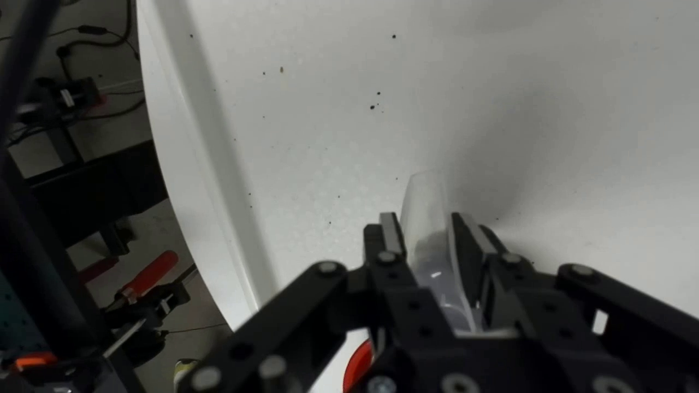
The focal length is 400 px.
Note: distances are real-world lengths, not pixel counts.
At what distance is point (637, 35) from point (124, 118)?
1.427 metres

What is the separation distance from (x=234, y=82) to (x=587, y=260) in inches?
11.26

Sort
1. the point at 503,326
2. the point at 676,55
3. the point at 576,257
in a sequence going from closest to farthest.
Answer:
the point at 503,326, the point at 676,55, the point at 576,257

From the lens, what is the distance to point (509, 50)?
24.4 centimetres

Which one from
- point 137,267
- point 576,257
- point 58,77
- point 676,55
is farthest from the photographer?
point 137,267

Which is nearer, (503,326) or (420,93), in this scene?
(503,326)

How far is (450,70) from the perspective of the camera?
257 millimetres

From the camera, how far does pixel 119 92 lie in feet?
4.221

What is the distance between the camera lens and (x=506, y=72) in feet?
0.818

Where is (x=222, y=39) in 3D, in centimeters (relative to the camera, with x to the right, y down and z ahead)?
(-9.1, -11.4, 28.9)

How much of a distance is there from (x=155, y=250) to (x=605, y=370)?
5.477 ft

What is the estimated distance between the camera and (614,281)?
4.63 inches

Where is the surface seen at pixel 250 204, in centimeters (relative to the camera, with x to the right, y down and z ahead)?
(-8.4, 0.6, 34.0)

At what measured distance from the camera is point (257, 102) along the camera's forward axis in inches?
11.88

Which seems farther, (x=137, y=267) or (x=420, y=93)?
(x=137, y=267)

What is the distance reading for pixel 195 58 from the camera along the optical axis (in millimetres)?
300

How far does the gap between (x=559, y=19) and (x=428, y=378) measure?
0.770 ft

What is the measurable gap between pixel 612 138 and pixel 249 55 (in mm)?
247

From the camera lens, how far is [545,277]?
0.420 feet

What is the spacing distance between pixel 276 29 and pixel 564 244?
0.823 feet

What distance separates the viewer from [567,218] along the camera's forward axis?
27.5 centimetres

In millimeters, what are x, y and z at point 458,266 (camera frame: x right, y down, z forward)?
(45, 29, 165)

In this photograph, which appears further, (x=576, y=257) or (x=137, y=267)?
(x=137, y=267)
